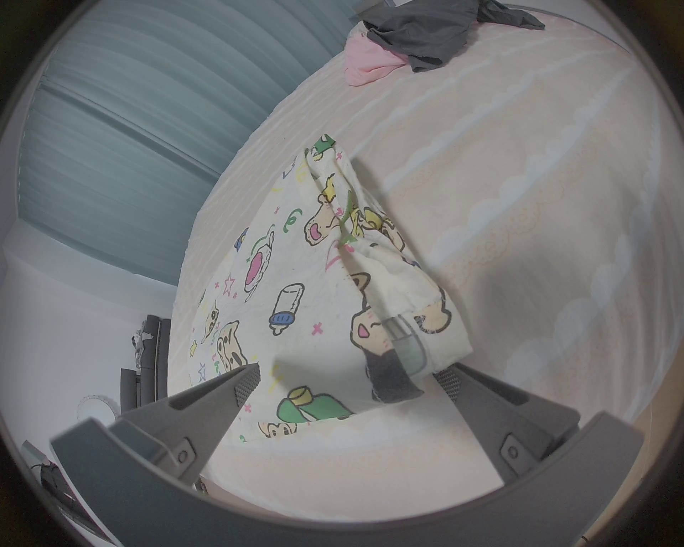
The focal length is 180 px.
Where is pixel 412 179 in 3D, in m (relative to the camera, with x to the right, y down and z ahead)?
(0.056, -0.076, 0.132)

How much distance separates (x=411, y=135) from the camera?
0.475 feet

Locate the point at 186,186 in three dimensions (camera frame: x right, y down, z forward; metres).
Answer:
(-1.262, -0.713, 1.131)

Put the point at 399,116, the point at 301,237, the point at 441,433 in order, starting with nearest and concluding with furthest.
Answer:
the point at 441,433 < the point at 301,237 < the point at 399,116

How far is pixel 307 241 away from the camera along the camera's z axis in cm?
12.7

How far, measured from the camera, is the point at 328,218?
125mm

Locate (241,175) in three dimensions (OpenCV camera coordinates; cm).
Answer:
(-33.1, -32.6, 51.9)

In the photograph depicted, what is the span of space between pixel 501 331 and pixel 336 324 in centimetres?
8.2

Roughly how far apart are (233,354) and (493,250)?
0.19 metres

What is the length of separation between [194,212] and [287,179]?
176.9 centimetres

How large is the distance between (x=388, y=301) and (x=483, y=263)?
0.193 ft

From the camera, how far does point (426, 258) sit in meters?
0.11

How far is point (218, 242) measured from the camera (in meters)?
0.41

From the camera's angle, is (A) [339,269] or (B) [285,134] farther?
(B) [285,134]

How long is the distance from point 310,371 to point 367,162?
0.19 metres

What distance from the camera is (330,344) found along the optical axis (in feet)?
0.28

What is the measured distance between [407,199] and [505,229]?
0.07 meters

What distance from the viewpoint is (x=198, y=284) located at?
0.43 metres

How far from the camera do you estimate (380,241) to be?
100mm

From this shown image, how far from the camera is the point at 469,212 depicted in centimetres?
9.9

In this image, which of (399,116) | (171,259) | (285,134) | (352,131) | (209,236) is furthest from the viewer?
(171,259)

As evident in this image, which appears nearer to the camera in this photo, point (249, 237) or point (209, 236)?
point (249, 237)

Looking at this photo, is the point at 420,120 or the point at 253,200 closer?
the point at 420,120
